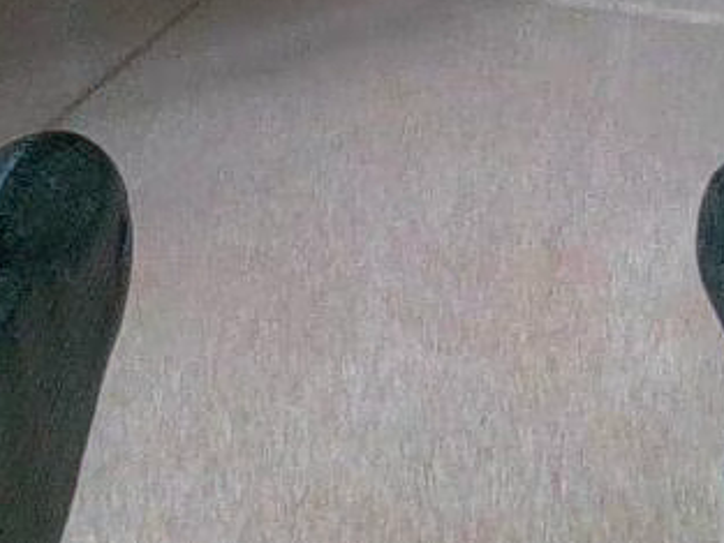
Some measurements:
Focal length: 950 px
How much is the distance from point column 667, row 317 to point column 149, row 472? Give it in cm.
Around 10.6 cm, point to point.
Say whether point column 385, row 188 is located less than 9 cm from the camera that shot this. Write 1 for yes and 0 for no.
0
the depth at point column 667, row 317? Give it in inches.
Point column 667, row 317 sits about 7.7 in away.
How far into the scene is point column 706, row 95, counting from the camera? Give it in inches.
Close to 10.2 in.
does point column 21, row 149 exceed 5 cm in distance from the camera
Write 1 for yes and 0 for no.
1
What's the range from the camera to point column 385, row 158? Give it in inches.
It's roughly 9.5 in from the lens.
